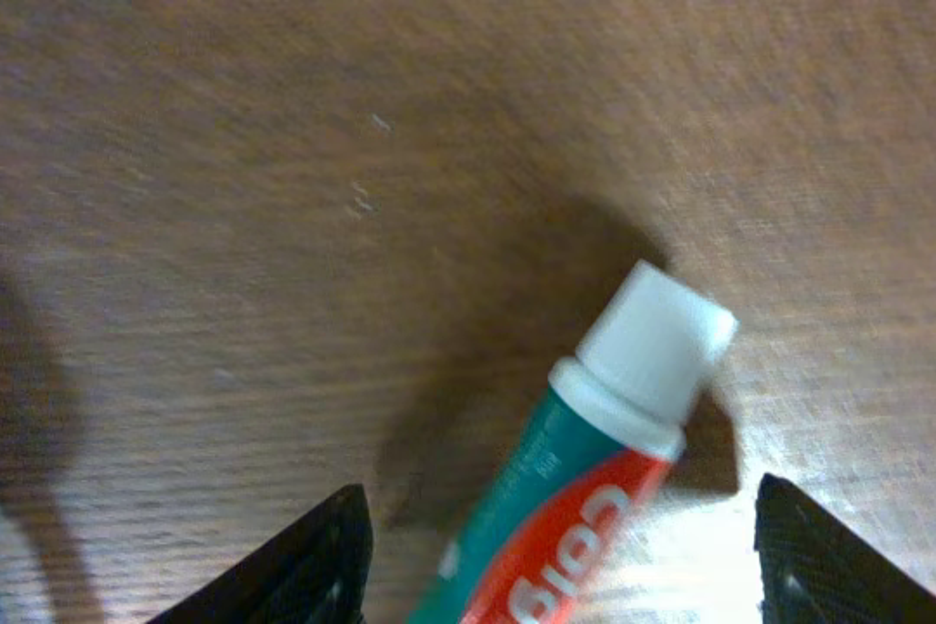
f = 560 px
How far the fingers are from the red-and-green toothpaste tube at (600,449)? 0.02 m in a straight line.
